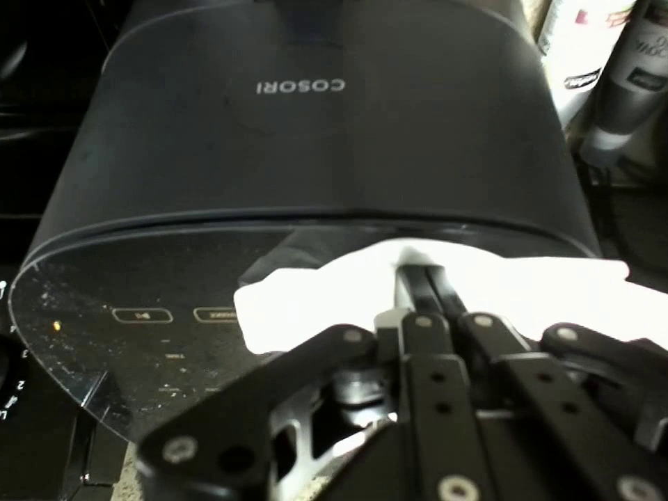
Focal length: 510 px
How far away does the point at column 277, row 234 sit from the point where this was shot? No need to be exact. Write numbers in words.
Seventeen centimetres

How far away does the point at column 602, row 132 sit from the point where this was shot? No need to be exact. Write numbers in words.
Forty-seven centimetres

How far away does the point at column 635, row 188 sit from the point where this was shot? No need to be exact. Write numbers in words.
Fifty-two centimetres

How far away does the point at column 80, row 186 sit from the point where this was shot? No need to be exact. Write numbers in words.
Twenty centimetres

How far away does the point at column 624, row 374 sit from the point where this was shot? No need to be exact. Write numbers in words.
Eleven centimetres

How far away does the point at column 249, row 38 sit from the point where this was shot? No need to be exact. Write numbers in words.
Twenty-four centimetres

Tell me the distance between the point at column 249, row 38 and the point at column 255, row 289. No need to be exact. Write numbers in words.
Twelve centimetres

What is the distance between the camera and the point at column 255, row 289? No need to be exact. Write numbers in words.
Nineteen centimetres

